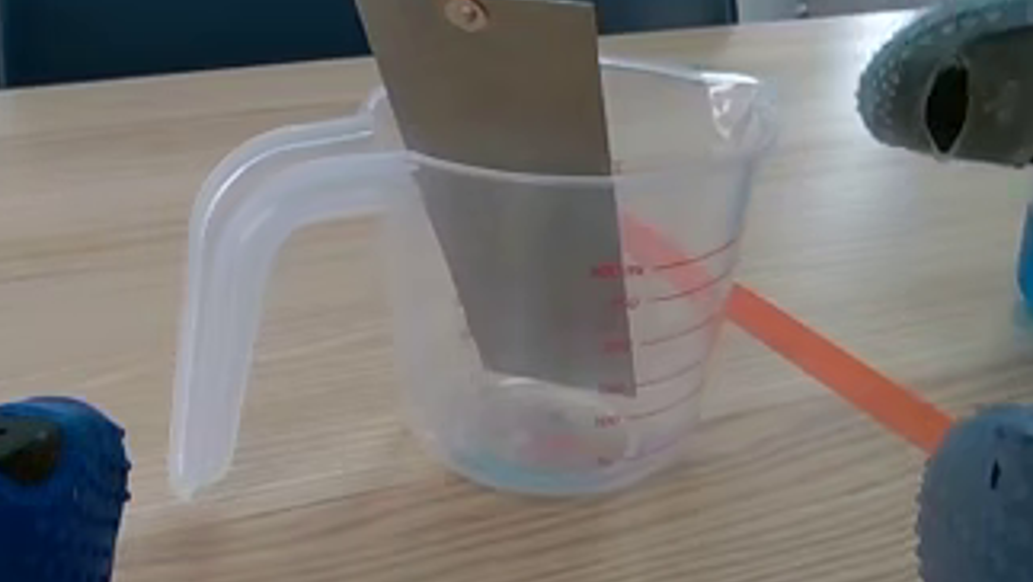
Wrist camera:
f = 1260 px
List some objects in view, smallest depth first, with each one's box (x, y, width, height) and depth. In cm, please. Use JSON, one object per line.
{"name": "clear plastic measuring cup", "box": [170, 61, 607, 435], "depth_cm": 30.6}
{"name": "orange ribbon", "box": [620, 214, 333, 240], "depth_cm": 35.4}

